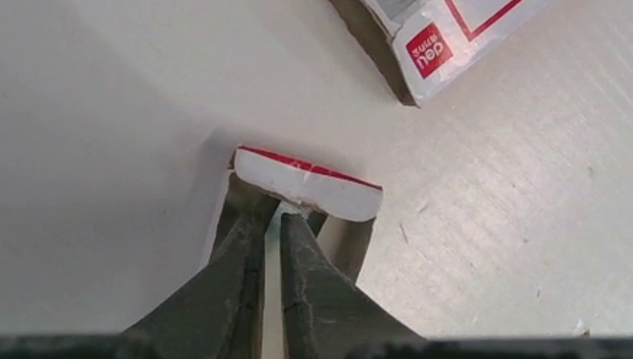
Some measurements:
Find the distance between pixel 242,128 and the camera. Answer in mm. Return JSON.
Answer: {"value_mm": 155}
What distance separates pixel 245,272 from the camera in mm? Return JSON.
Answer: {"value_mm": 105}
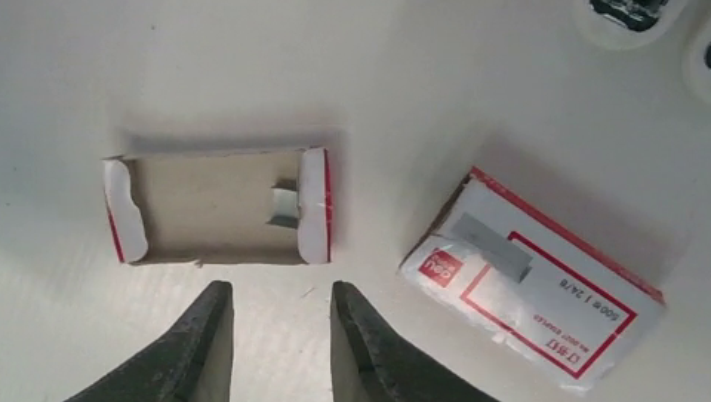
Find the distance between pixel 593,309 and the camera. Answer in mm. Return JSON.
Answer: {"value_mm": 192}
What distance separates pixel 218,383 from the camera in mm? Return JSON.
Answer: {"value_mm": 105}
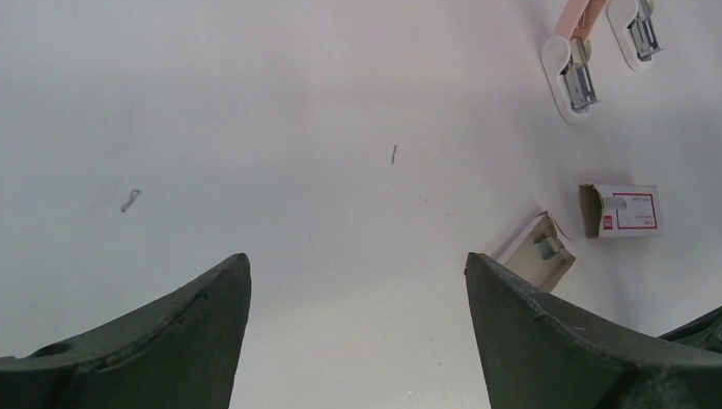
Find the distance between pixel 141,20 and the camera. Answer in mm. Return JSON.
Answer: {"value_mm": 235}
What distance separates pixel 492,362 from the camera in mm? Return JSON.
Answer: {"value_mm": 118}
